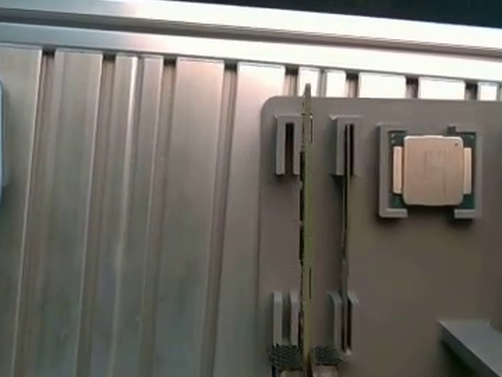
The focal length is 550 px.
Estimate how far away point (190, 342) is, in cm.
35.0
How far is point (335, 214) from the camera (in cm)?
35.1
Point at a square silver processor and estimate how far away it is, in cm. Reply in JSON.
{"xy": [434, 173], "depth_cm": 33.9}
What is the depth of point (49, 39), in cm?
35.6
